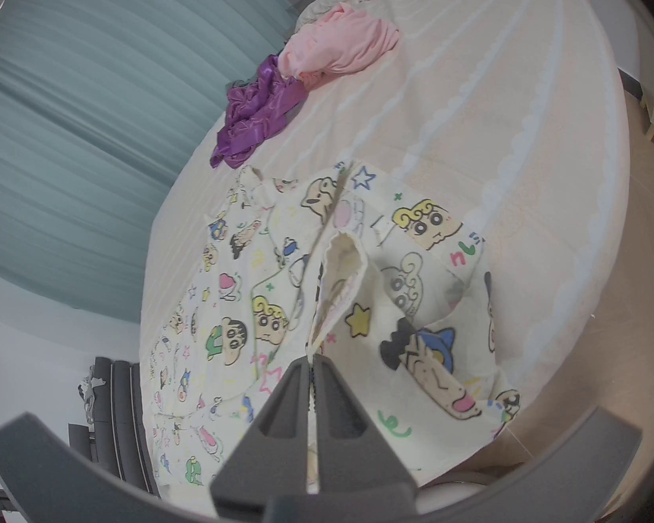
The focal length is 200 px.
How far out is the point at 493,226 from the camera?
4.51 inches

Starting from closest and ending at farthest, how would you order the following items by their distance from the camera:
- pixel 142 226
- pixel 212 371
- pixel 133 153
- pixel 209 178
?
1. pixel 212 371
2. pixel 209 178
3. pixel 133 153
4. pixel 142 226

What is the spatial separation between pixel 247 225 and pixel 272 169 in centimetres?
10.3

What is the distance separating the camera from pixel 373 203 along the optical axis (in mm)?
168

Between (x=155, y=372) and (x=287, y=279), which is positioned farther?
(x=155, y=372)

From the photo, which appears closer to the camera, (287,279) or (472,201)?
(472,201)

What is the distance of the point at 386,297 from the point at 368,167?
0.400ft

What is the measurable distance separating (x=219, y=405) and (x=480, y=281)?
0.848 ft

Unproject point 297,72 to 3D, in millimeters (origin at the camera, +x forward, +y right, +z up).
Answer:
(287, -45, 347)

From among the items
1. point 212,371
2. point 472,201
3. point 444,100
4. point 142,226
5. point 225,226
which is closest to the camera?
point 472,201

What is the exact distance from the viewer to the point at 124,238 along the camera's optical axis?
46.02 inches

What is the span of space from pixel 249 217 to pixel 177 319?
9.79 inches

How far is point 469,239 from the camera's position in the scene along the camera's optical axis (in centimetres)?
11.7

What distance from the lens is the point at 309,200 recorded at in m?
0.193

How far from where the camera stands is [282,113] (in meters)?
0.309

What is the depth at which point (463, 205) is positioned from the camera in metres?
0.129

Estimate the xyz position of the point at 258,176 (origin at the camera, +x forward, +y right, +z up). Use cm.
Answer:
(32.0, -11.6, 14.4)

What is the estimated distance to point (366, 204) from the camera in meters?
0.172

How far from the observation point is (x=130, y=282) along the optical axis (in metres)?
1.382

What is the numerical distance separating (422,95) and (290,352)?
293mm

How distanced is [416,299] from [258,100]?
1.558 feet

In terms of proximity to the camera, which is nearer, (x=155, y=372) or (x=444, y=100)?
(x=444, y=100)

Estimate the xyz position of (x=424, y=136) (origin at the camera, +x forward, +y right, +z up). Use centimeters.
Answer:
(16.2, 9.2, 11.3)
